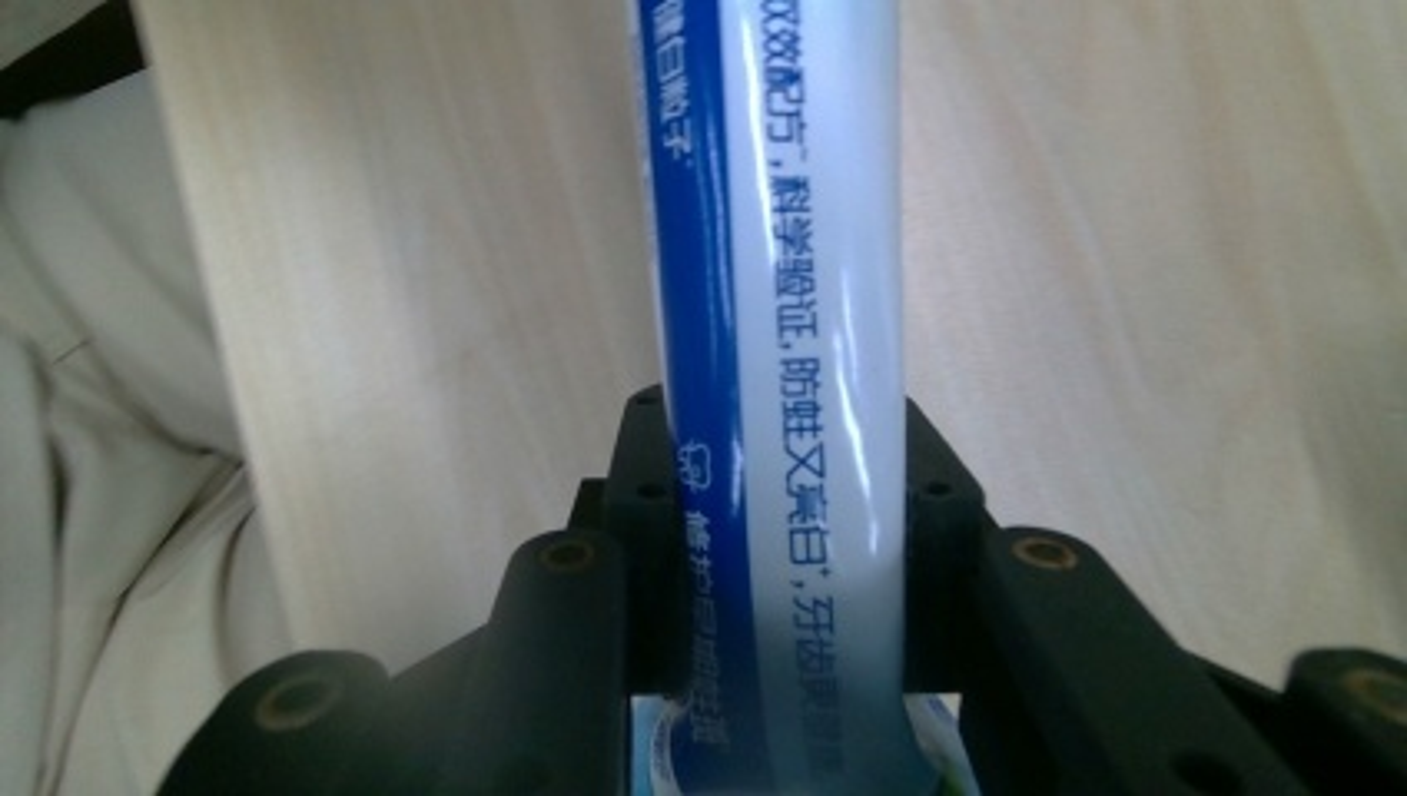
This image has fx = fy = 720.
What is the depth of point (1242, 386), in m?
0.171
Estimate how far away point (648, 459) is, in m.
0.087
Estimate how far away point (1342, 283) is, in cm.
16.9
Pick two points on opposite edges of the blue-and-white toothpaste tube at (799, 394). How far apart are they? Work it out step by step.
True size: about 2.4 cm
Edges: (667, 399), (899, 392)
Apparent size = sqrt((899 - 667)^2 + (399 - 392)^2) = 232 px
